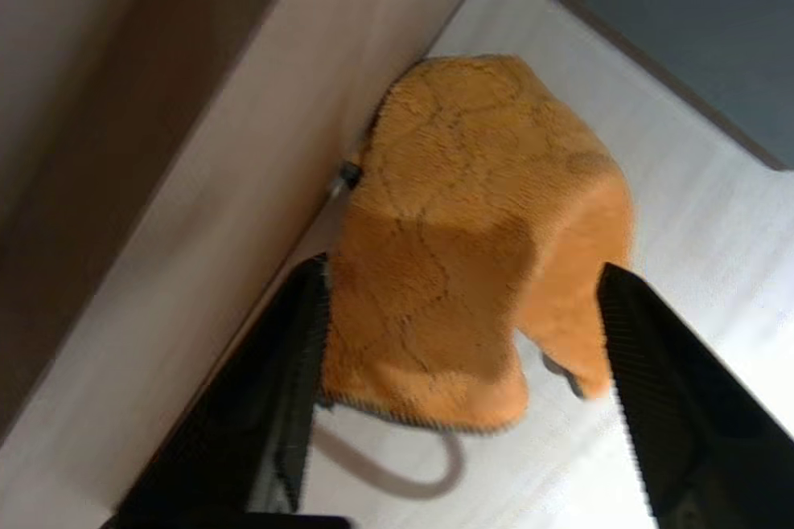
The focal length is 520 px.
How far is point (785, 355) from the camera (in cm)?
24.4
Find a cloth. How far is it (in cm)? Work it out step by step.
Position in the image: (465, 199)
Edge pixels: (451, 429), (511, 55)
Apparent span = √((511 − 451)² + (429 − 55)²) = 379 px
Real span ≈ 14.1 cm
Depth = focal length × real span ÷ apparent span = 520 × 14.1 ÷ 379 = 19.3 cm
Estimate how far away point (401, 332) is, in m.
0.198
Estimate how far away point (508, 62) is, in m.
0.190
